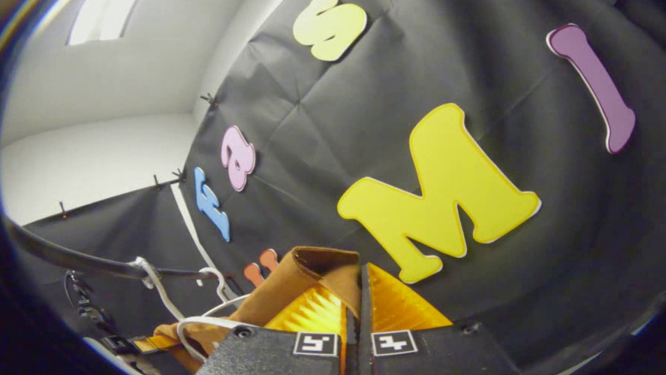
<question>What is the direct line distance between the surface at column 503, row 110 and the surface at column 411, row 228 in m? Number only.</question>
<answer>0.316</answer>
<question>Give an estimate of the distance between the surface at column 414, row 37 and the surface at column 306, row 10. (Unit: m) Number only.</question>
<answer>0.384</answer>
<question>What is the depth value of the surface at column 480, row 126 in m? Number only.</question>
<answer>0.358</answer>
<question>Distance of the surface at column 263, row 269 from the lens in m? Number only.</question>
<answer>0.779</answer>
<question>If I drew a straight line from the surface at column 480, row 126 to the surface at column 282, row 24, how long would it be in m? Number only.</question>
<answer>0.695</answer>
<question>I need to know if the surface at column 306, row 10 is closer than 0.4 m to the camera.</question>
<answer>no</answer>
